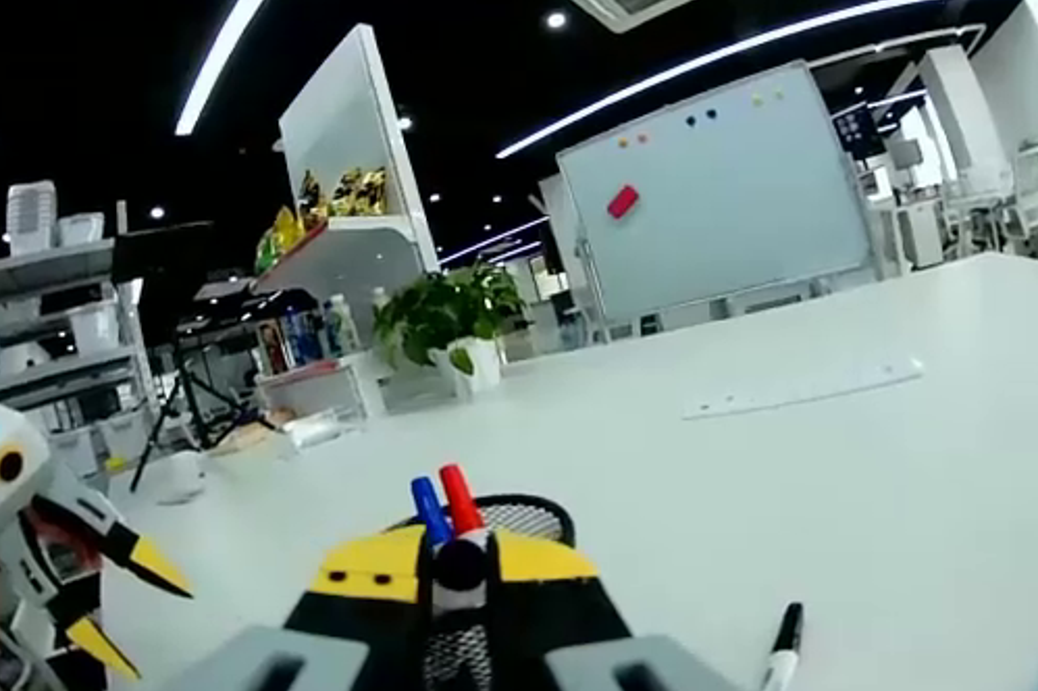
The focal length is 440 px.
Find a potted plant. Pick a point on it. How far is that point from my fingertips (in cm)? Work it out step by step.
Where the fingertips would meet: at (502, 500), depth ≈ 12.8 cm
Potted plant: at (446, 321), depth ≈ 94.7 cm
Forward = object depth - fingertip depth = 94.7 - 12.8 = 81.9 cm
Right of the fingertips ≈ -5.4 cm
Down from the fingertips ≈ -5.6 cm
Distance = √(forward² + right² + down²) = √(81.9² + (-5.4)² + (-5.6)²) = 82.3 cm
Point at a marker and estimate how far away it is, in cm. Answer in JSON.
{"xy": [423, 488], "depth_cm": 18.6}
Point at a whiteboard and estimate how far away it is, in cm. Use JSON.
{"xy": [741, 173], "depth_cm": 100.6}
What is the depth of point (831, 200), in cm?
84.4
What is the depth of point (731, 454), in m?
0.320
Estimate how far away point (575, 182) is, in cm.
135.6
